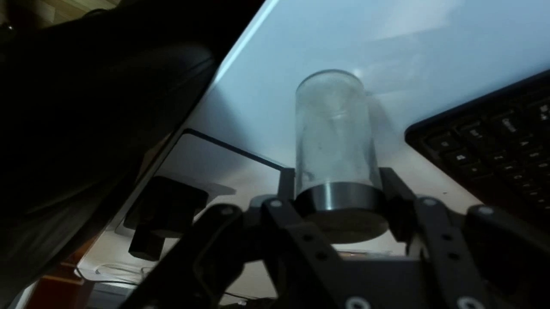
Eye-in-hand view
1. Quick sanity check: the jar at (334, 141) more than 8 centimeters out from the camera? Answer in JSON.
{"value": true}
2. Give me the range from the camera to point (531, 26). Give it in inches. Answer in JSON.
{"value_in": 6.5}
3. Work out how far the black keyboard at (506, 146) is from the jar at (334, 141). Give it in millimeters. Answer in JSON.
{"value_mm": 140}
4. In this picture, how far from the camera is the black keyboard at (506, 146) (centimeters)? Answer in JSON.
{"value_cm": 21.4}
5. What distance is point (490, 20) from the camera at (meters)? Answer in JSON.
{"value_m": 0.163}
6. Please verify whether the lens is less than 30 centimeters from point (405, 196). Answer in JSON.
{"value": true}
